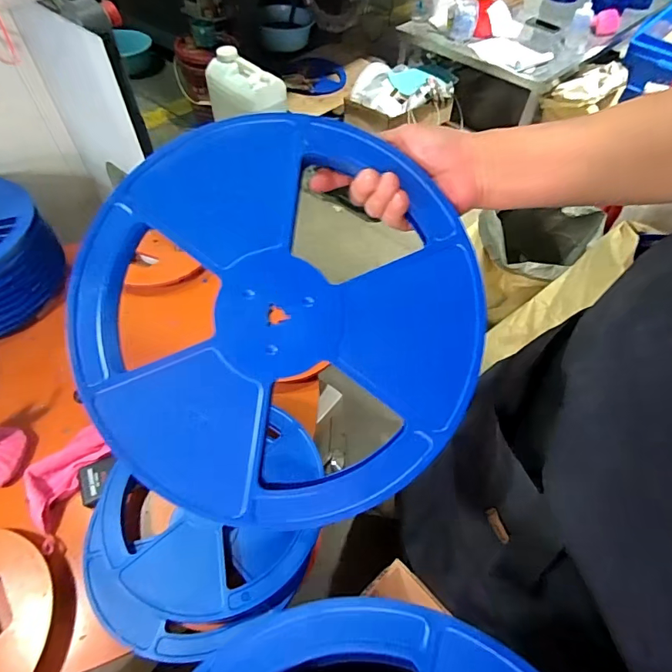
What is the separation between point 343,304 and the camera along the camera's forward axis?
1.146ft

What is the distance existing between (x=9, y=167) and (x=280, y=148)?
1004mm

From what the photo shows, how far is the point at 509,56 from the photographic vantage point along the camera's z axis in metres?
1.707

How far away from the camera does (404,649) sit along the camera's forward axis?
275 mm

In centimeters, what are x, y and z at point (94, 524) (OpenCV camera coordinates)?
(-35.3, 27.5, 63.5)

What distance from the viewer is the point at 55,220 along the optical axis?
1.122m

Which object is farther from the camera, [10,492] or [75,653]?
[10,492]

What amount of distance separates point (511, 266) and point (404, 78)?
118.6 cm

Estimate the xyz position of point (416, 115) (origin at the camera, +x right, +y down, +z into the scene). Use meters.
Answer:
(0.337, -0.921, 1.821)

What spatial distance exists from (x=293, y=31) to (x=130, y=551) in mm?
2312

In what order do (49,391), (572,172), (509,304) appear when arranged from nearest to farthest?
(572,172) → (49,391) → (509,304)

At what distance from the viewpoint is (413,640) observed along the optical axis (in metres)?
0.275

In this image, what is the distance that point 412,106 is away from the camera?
1.805 metres

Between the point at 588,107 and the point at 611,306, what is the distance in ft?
6.053

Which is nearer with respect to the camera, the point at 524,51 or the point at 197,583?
the point at 197,583

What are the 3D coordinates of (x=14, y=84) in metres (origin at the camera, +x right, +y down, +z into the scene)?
(-0.696, -0.544, 0.941)

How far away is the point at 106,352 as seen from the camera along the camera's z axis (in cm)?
34.9

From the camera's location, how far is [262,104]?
1.686 meters

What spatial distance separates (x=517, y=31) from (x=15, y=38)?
1802mm

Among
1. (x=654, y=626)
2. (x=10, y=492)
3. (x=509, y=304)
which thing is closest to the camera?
(x=654, y=626)

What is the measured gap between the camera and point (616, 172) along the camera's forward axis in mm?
334

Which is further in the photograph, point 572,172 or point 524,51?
point 524,51

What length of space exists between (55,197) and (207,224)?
99.4 centimetres
